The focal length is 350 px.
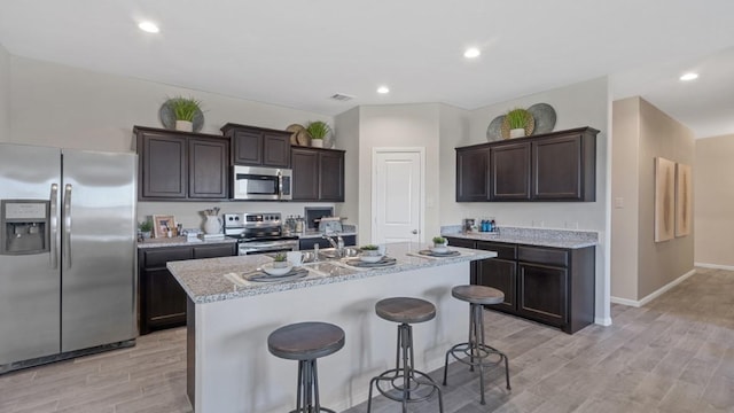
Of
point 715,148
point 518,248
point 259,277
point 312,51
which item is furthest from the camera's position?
point 715,148

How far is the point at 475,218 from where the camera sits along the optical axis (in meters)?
5.32

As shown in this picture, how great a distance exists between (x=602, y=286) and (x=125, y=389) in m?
4.67

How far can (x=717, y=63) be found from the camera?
11.9 ft

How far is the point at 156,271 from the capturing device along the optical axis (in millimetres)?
3609

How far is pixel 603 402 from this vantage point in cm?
241

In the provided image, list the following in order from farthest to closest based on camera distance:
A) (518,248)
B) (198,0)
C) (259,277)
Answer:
(518,248)
(198,0)
(259,277)

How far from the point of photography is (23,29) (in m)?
2.96

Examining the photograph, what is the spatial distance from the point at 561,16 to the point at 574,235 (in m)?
2.54

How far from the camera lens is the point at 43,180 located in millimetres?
2883

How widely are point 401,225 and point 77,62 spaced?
4192mm

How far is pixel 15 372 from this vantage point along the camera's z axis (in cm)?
279

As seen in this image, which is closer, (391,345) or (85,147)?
(391,345)

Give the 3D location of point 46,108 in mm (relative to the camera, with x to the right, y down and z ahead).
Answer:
(-3353, -1026, 3662)

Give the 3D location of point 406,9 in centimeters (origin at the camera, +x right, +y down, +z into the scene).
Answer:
(30, -148, 264)

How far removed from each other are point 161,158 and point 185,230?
95 centimetres

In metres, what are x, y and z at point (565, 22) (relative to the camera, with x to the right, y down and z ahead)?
(1.59, -1.47, 2.79)

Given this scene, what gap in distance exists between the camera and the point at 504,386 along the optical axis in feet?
8.57

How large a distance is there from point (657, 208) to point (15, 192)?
23.7 feet

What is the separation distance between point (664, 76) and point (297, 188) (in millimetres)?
4634

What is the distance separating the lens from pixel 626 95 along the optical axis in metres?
4.53

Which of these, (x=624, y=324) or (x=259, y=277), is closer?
(x=259, y=277)
